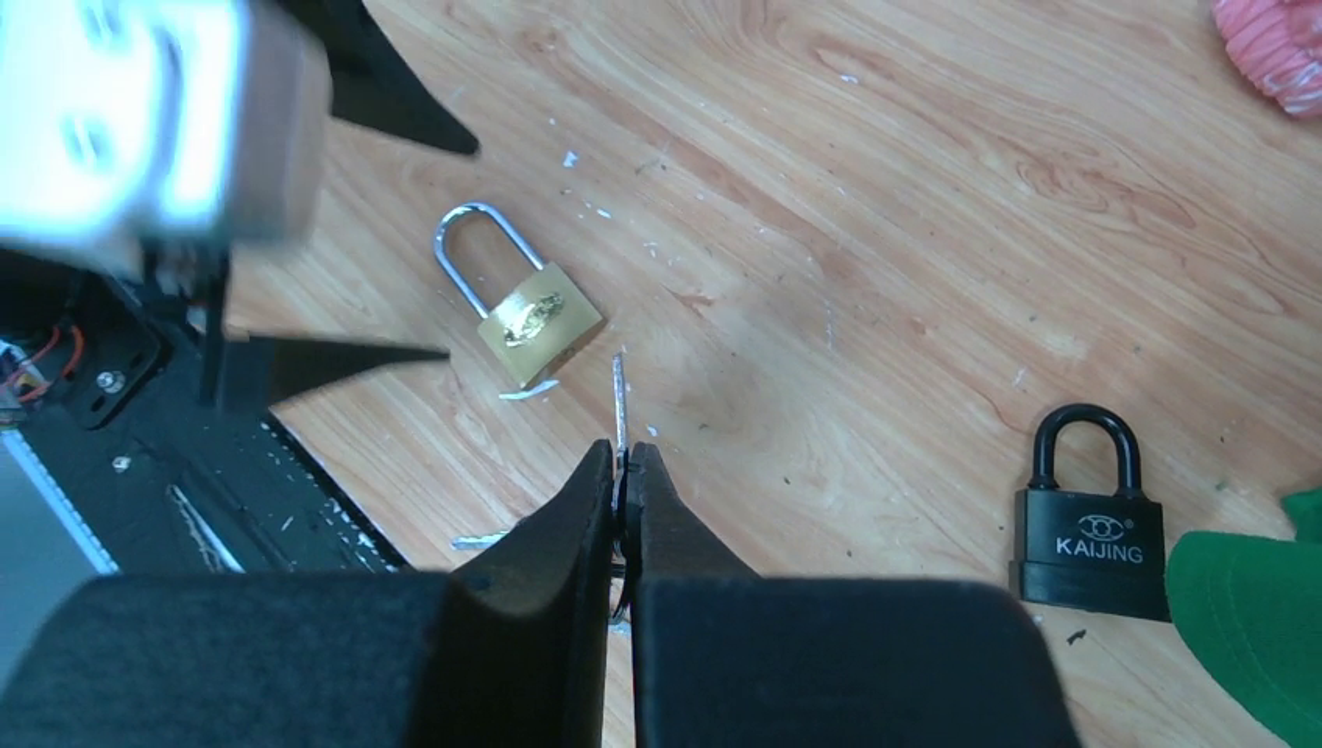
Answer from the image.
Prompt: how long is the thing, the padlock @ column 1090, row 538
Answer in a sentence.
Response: Lengthwise, the padlock @ column 1090, row 538 comes in at around 8.6 cm.

